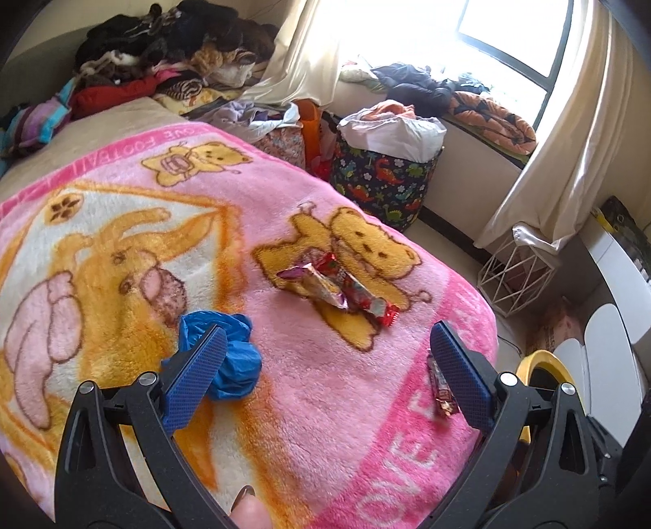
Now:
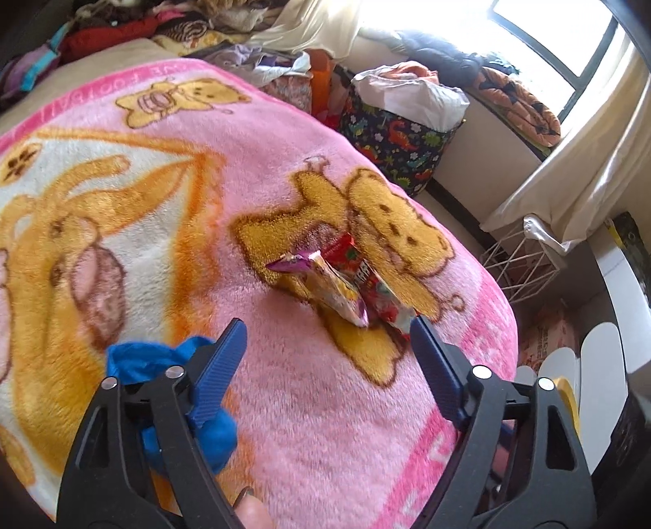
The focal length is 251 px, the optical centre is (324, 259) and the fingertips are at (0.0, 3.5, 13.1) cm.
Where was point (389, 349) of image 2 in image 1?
[367, 327]
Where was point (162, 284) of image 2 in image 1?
[210, 287]
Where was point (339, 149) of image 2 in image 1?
[323, 195]
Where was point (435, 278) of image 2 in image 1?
[403, 280]
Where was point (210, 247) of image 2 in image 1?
[240, 265]
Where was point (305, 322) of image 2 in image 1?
[304, 309]
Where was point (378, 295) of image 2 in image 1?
[355, 291]
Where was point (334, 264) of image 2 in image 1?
[321, 272]
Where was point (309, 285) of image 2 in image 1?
[305, 285]
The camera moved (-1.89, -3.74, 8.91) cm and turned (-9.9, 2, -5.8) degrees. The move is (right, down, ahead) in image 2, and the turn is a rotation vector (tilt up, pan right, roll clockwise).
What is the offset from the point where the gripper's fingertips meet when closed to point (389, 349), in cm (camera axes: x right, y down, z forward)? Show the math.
In image 1: (367, 327)
Lens distortion: small
Corrected for the turn = (367, 327) rotated by (9.9, -2, 5.8) degrees = (352, 285)
Disparity in y = 285 - 349 = -64 px
Pixels from centre = 285 - 259 = 26 px
Depth = (focal length · move down - pixels from centre · move ahead) / disparity = (251 · (-3.74) - 26 · 8.91) / (-64) = (-938.74 - 231.66) / (-64) = -1170.4 / (-64) = 18.3 cm
Right of the camera ≈ 5.0 cm
Down from the camera ≈ 7.1 cm
Offset = (right, down, depth) - fingertips = (5.0, 7.1, 18.3) - (0.0, 3.5, 13.1) = (5.0, 3.6, 5.2) cm
Between the fingers? no
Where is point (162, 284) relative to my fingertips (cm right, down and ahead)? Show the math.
In image 1: (210, 287)
Lens distortion: significant, but it mostly cancels in the depth
Corrected for the turn = (210, 287) rotated by (9.9, -2, 5.8) degrees = (199, 231)
Disparity in y = 231 - 284 = -53 px
Pixels from centre = 231 - 259 = -28 px
Depth = (focal length · move down - pixels from centre · move ahead) / disparity = (251 · (-3.74) - (-28) · 8.91) / (-53) = (-938.74 - (-249.48)) / (-53) = -689.26 / (-53) = 13.0 cm
Right of the camera ≈ -9.9 cm
Down from the camera ≈ 1.6 cm
Offset = (right, down, depth) - fingertips = (-9.9, 1.6, 13.0) - (0.0, 3.5, 13.1) = (-9.9, -1.9, -0.1) cm
Between the fingers? no
